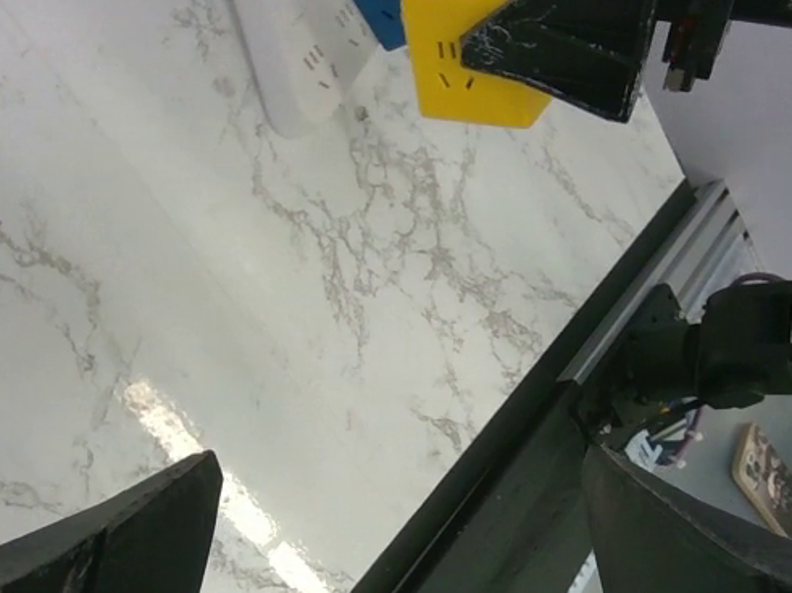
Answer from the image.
**Question:** Going left to right through the image, is the white socket strip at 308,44 the first of the yellow block at 455,92 and the white socket strip you would count?
**Answer:** yes

**Question:** Suppose a robot labels objects in order along a horizontal pass, and the white socket strip gets a later label than the yellow block at 455,92. Did it start at the right or left?
**Answer:** right

